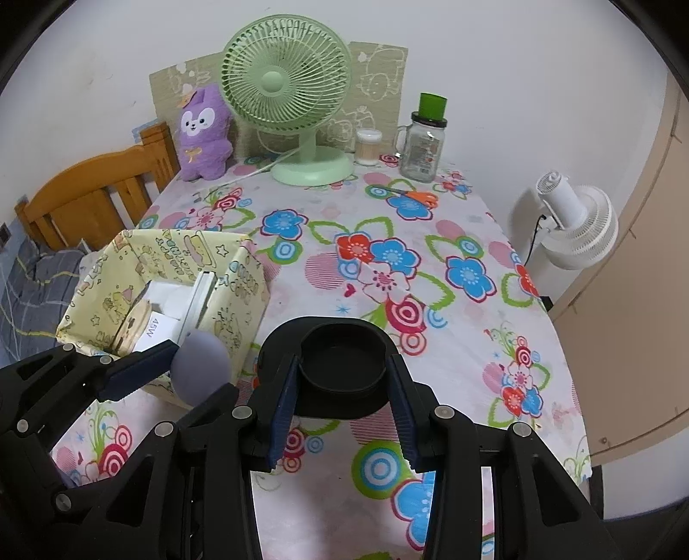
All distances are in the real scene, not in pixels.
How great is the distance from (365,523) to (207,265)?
297 mm

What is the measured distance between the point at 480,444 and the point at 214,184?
590 millimetres

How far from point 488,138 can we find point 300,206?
53.7cm

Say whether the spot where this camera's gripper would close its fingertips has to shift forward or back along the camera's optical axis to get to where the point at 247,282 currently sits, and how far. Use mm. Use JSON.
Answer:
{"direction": "forward", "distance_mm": 104}

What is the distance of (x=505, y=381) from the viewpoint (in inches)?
9.75

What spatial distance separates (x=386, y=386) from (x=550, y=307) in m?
1.52

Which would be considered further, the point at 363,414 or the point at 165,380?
the point at 165,380

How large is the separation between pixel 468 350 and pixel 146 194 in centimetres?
85.6

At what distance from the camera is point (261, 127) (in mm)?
368

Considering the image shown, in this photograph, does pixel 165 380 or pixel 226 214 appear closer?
pixel 165 380

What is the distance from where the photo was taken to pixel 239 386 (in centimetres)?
24.0

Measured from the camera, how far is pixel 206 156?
447mm

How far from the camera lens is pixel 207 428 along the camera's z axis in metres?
0.07

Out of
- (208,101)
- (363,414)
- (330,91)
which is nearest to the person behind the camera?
(363,414)

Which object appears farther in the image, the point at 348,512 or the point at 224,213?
the point at 224,213

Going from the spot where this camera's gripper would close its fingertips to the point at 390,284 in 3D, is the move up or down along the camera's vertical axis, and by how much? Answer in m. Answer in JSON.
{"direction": "up", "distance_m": 0.049}

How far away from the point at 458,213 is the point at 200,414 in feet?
1.57

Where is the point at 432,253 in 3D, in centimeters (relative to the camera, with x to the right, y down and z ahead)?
(12.9, -6.0, 36.4)

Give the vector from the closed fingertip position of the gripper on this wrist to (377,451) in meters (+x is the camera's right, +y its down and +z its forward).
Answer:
(0.030, 0.104, 0.079)

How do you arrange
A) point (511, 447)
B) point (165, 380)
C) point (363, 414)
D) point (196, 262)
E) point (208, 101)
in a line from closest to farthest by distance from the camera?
point (511, 447)
point (363, 414)
point (165, 380)
point (196, 262)
point (208, 101)

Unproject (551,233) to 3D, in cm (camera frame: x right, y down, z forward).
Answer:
(59.9, -17.7, 57.0)

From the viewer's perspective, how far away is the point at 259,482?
0.606ft

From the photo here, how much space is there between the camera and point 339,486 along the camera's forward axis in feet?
0.61

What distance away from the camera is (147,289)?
294 mm

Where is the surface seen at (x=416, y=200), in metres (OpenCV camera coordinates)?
(0.135, -0.172, 0.449)

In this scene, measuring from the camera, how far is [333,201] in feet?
1.43

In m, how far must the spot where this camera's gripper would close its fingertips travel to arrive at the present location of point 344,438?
0.13
